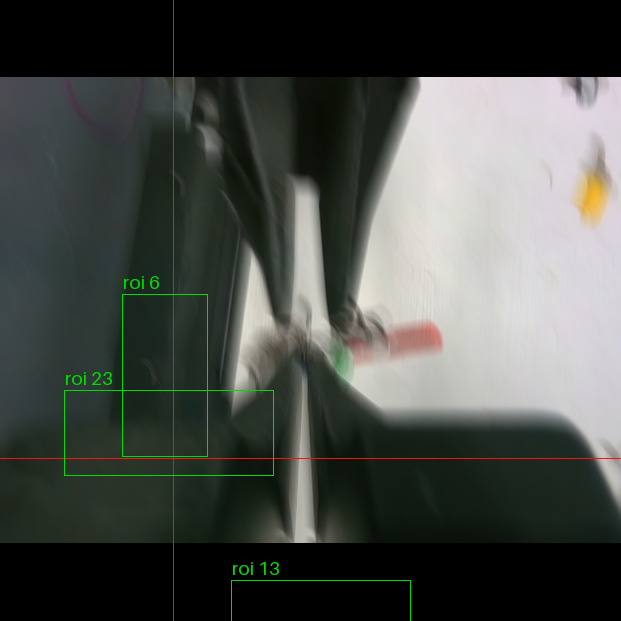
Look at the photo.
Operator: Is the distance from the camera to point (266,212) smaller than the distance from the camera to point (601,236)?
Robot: yep
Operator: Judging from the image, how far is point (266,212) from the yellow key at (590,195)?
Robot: Taking depth into account, point (266,212) and the yellow key at (590,195) are 46.4 cm apart.
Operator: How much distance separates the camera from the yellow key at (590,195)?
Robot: The yellow key at (590,195) is at a depth of 43.1 cm.
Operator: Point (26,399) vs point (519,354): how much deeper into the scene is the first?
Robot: Relative to the camera, point (26,399) is deeper than point (519,354) by 6.3 cm.
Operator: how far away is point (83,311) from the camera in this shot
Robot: The range from the camera to point (83,311) is 48.6 cm.
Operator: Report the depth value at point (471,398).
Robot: Point (471,398) sits 41.7 cm from the camera.
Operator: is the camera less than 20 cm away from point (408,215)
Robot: nope
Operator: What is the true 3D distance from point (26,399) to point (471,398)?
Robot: Going straight from point (26,399) to point (471,398) covers 54.1 cm.
